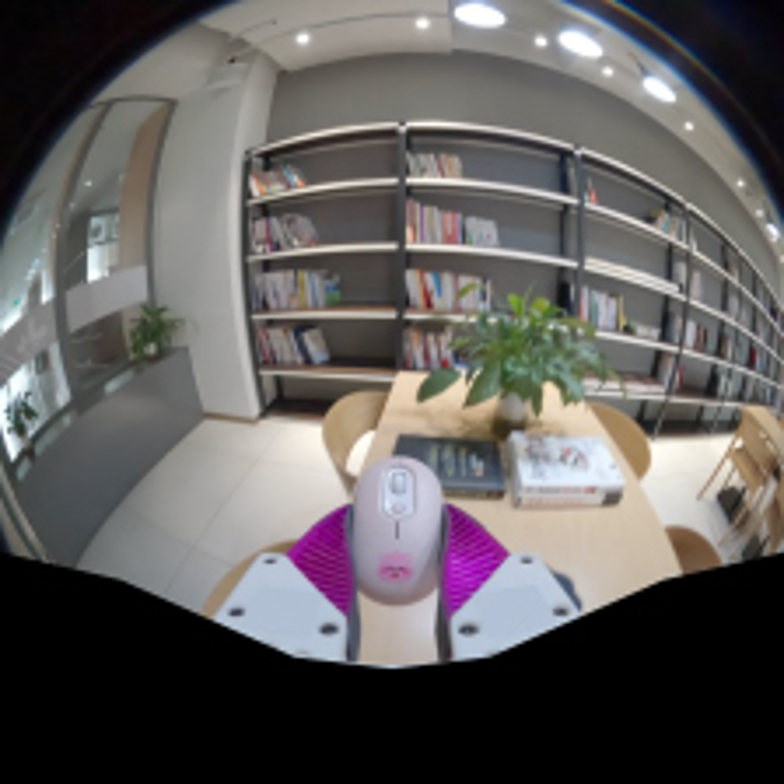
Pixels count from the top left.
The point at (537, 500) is 15 millimeters above the table.
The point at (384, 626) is 0 millimeters above the table.
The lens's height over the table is 449 millimeters.
